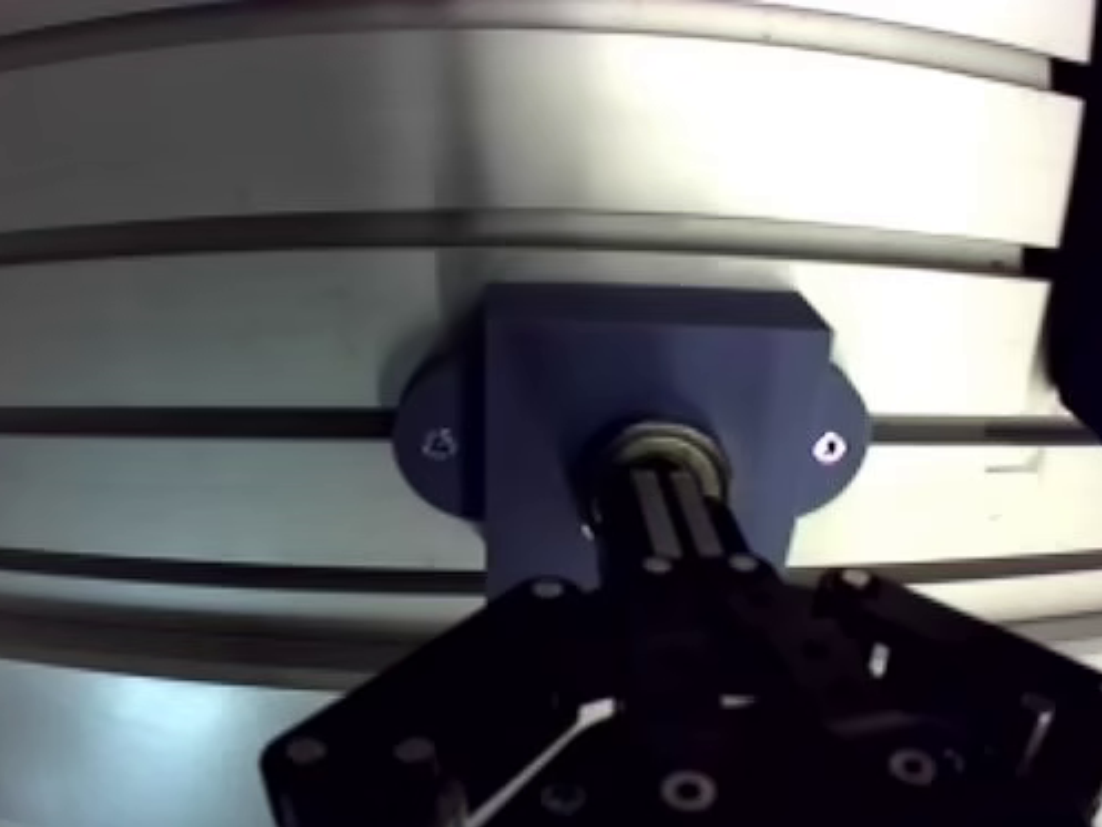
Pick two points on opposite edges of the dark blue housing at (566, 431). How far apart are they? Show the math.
True size ≈ 11.6 cm
Opposite edges: (393, 451), (860, 398)
Size in the image = √((860 - 393)² + (451 - 398)²) = 470 px
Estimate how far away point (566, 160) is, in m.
0.18
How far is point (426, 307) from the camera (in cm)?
19.7
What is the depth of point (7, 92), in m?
0.17
